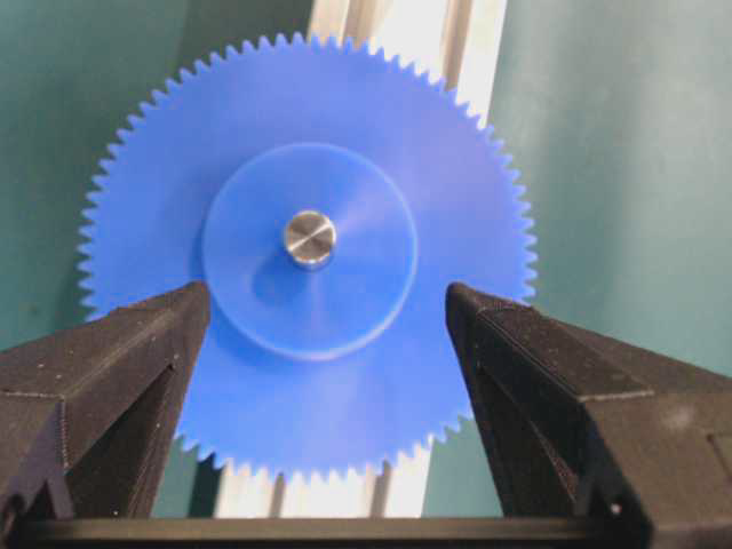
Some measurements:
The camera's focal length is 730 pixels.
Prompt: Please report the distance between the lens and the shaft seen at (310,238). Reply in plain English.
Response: The z-distance from the camera to the shaft seen at (310,238) is 14.4 centimeters.

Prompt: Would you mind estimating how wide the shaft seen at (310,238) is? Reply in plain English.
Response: Edge to edge, the shaft seen at (310,238) spans 1.0 centimeters.

